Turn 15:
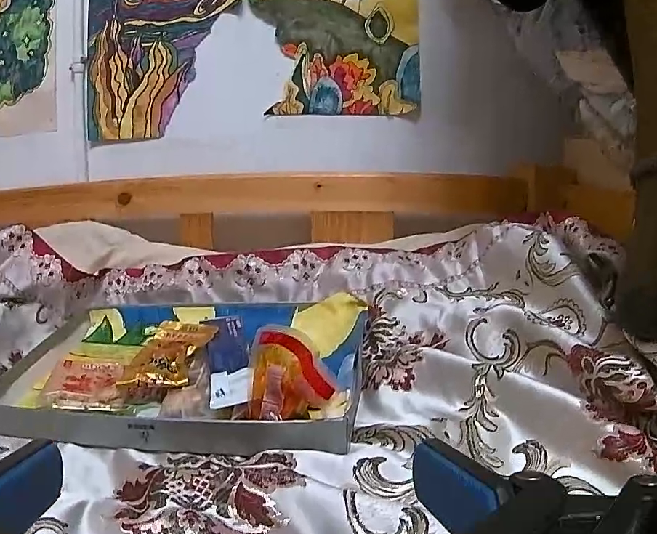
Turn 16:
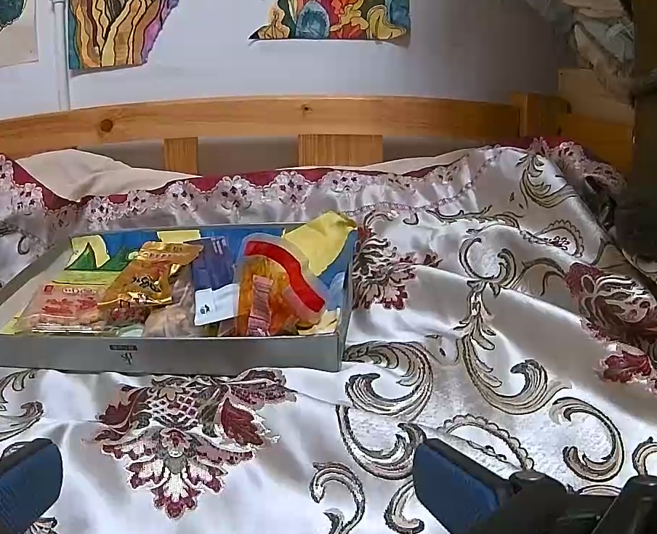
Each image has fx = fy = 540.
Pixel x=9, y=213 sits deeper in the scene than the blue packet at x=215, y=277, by 173 mm.
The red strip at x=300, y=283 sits 357 mm from the camera.
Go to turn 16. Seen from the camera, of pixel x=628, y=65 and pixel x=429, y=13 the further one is pixel x=429, y=13.
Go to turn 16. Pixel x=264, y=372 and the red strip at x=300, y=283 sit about 66 mm from each other.
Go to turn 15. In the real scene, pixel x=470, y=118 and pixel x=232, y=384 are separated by 600 mm, point to point.
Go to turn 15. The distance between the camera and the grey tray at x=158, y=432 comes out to 407 mm.
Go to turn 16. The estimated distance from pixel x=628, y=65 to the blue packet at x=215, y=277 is 461 mm.
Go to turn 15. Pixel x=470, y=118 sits 819 mm from the camera.
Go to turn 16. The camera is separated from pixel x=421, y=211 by 654 mm.
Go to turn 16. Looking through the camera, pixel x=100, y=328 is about 419 mm away.
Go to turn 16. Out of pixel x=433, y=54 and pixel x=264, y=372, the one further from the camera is pixel x=433, y=54.
